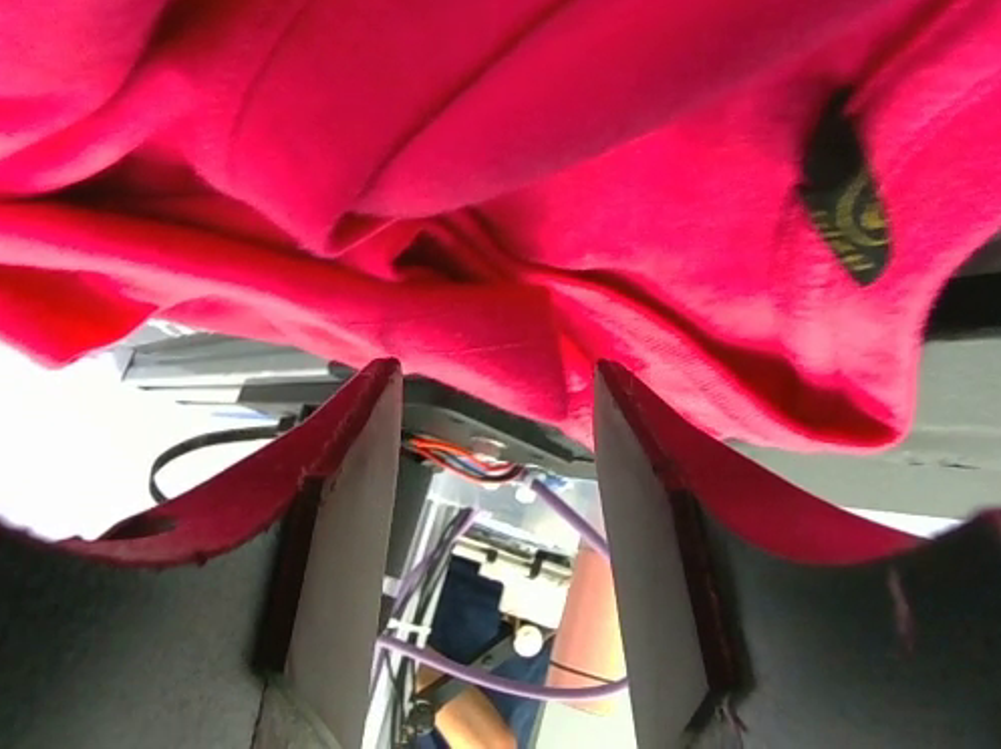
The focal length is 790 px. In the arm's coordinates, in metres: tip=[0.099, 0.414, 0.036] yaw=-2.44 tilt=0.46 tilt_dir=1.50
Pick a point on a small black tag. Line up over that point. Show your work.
Small black tag: at (840, 194)
Where the gripper would land: (521, 304)
Gap right in the picture ≈ 0.037 m
Gap up in the picture ≈ 0.066 m
Picture right, in the arm's axes = (cos(yaw), sin(yaw)) = (cos(-2.44), sin(-2.44)) = (-0.764, -0.645)
Picture up, in the arm's axes = (-sin(yaw), cos(yaw)) = (0.645, -0.764)
Move = gap right * picture right + gap up * picture up = 0.037 * (-0.764, -0.645) + 0.066 * (0.645, -0.764) = (0.014, -0.074) m
New position = tip + move = (0.099, 0.414) + (0.014, -0.074) = (0.113, 0.340) m
Length of the move = sqrt(0.014^2 + (-0.074)^2) = 0.075 m
Lined up before the move (within 0.02 m)? 0.075 >= 0.02, so no
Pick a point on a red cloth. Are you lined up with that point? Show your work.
Red cloth: at (446, 75)
Where the gripper would land: (521, 304)
Gap right in the picture ≈ -0.010 m
Gap up in the picture ≈ 0.069 m
Picture right, in the arm's axes = (cos(yaw), sin(yaw)) = (cos(-2.44), sin(-2.44)) = (-0.764, -0.645)
Picture up, in the arm's axes = (-sin(yaw), cos(yaw)) = (0.645, -0.764)
Move = gap right * picture right + gap up * picture up = -0.010 * (-0.764, -0.645) + 0.069 * (0.645, -0.764) = (0.052, -0.046) m
New position = tip + move = (0.099, 0.414) + (0.052, -0.046) = (0.151, 0.368) m
Length of the move = sqrt(0.052^2 + (-0.046)^2) = 0.069 m
Lined up (within 0.02 m)? 0.069 >= 0.02, so no
